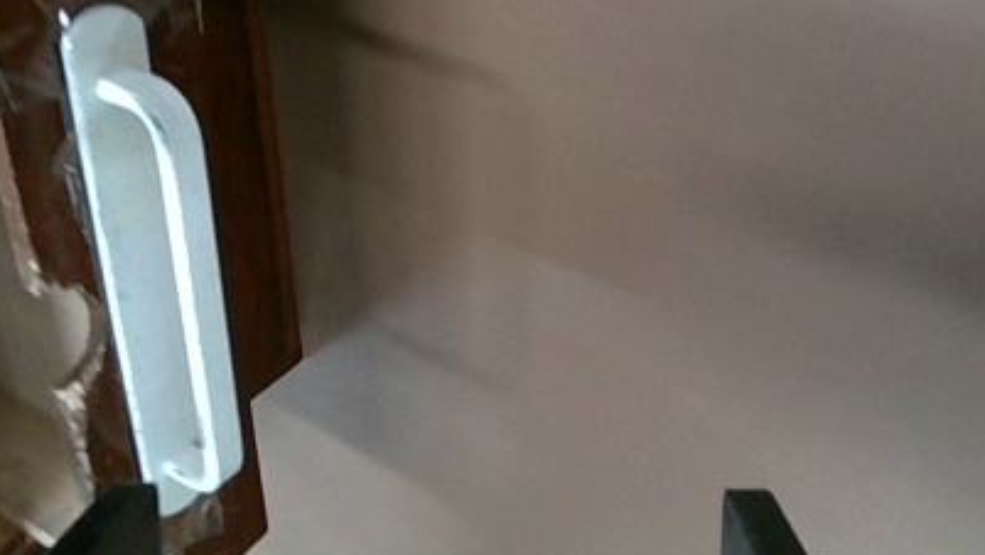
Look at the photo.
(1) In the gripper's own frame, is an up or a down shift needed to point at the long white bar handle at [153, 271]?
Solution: down
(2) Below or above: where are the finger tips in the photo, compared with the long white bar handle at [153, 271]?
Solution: below
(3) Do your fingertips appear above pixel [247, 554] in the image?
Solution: yes
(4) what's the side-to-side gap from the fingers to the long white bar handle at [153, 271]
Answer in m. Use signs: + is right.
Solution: -0.113
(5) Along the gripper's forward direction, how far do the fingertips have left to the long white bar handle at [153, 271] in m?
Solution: 0.179
